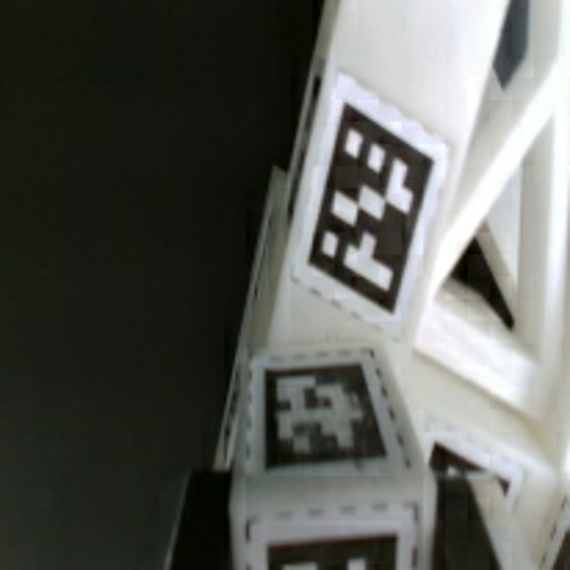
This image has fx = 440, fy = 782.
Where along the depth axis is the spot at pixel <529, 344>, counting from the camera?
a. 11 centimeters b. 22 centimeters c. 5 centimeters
a
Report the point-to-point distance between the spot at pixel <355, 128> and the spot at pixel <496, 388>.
5 centimeters
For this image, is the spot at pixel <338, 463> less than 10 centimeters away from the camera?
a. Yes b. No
a
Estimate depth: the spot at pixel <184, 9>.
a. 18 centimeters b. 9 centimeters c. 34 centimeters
a
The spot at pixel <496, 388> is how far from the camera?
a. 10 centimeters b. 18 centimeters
a
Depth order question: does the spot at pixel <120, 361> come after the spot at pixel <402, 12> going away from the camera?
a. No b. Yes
b
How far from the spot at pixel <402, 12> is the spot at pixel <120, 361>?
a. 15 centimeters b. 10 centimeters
a
